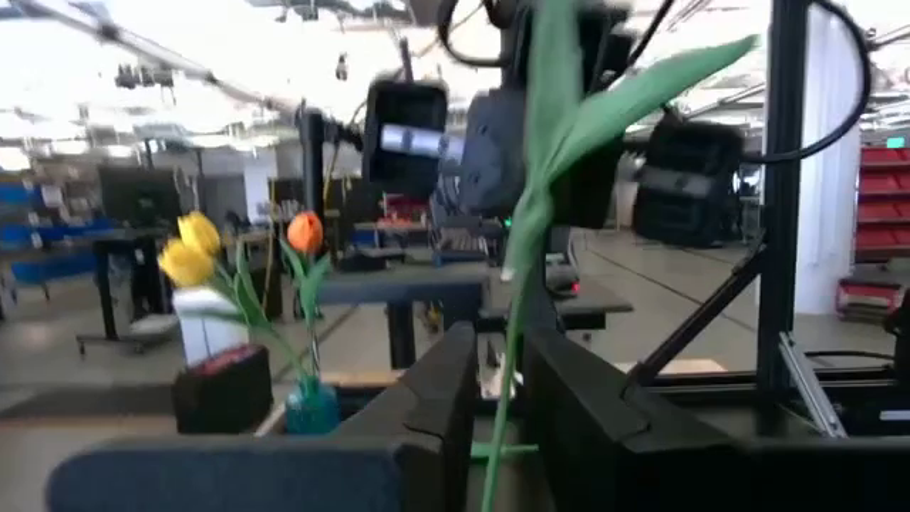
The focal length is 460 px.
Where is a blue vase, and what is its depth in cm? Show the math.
Location: (310, 404)
Edges: (286, 406), (337, 406)
Apparent span = 337 - 286 = 51 px
Real span ≈ 6.0 cm
Depth = focal length · real span / apparent span = 460 · 6.0 / 51 = 54.1 cm
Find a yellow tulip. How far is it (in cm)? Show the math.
Location: (188, 265)
Edges: (176, 283), (194, 249)
Apparent span = √((194 - 176)² + (283 - 249)²) = 38 px
Real span ≈ 3.7 cm
Depth = focal length · real span / apparent span = 460 · 3.7 / 38 = 44.8 cm
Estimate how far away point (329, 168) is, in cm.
113.9
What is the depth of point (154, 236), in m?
3.577
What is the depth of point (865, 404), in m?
0.674
